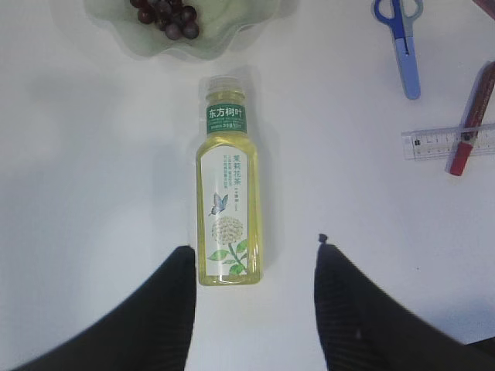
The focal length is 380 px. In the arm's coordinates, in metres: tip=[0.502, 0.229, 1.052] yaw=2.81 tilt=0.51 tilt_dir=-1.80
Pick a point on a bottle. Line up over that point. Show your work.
Bottle: pixel (227, 188)
Where the gripper would land: (267, 240)
Error right in the image ≈ -0.036 m
Error up in the image ≈ 0.049 m
Image right, in the arm's axes = (cos(yaw), sin(yaw)) = (cos(2.81), sin(2.81)) = (-0.946, 0.326)
Image up, in the arm's axes = (-sin(yaw), cos(yaw)) = (-0.326, -0.946)
Move = error right × image right + error up × image up = -0.036 × (-0.946, 0.326) + 0.049 × (-0.326, -0.946) = (0.018, -0.058) m
New position = tip + move = (0.502, 0.229) + (0.018, -0.058) = (0.520, 0.171) m
Distance to move = √(0.018² + (-0.058)²) = 0.061 m
Lined up before the move (within 0.02 m)? 0.061 ≥ 0.02, so no
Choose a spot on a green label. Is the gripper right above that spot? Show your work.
Green label: pixel (224, 117)
Where the gripper would land: (267, 240)
Error right in the image ≈ -0.042 m
Error up in the image ≈ 0.121 m
Image right, in the arm's axes = (cos(yaw), sin(yaw)) = (cos(2.81), sin(2.81)) = (-0.946, 0.326)
Image up, in the arm's axes = (-sin(yaw), cos(yaw)) = (-0.326, -0.946)
Move = error right × image right + error up × image up = -0.042 × (-0.946, 0.326) + 0.121 × (-0.326, -0.946) = (0.000, -0.128) m
New position = tip + move = (0.502, 0.229) + (0.000, -0.128) = (0.502, 0.101) m
Distance to move = √(0.000² + (-0.128)²) = 0.128 m
Lined up (within 0.02 m)? 0.128 ≥ 0.02, so no
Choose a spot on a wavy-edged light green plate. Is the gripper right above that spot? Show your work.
Wavy-edged light green plate: pixel (220, 17)
Where the gripper would land: (267, 240)
Error right in the image ≈ -0.054 m
Error up in the image ≈ 0.253 m
Image right, in the arm's axes = (cos(yaw), sin(yaw)) = (cos(2.81), sin(2.81)) = (-0.946, 0.326)
Image up, in the arm's axes = (-sin(yaw), cos(yaw)) = (-0.326, -0.946)
Move = error right × image right + error up × image up = -0.054 × (-0.946, 0.326) + 0.253 × (-0.326, -0.946) = (-0.031, -0.257) m
New position = tip + move = (0.502, 0.229) + (-0.031, -0.257) = (0.471, -0.028) m
Distance to move = √((-0.031)² + (-0.257)²) = 0.259 m
Lined up (within 0.02 m)? 0.259 ≥ 0.02, so no
